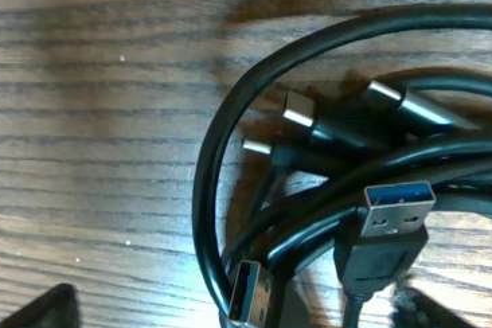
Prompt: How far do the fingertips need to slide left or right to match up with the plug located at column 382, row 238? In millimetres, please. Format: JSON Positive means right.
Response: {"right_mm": 30}

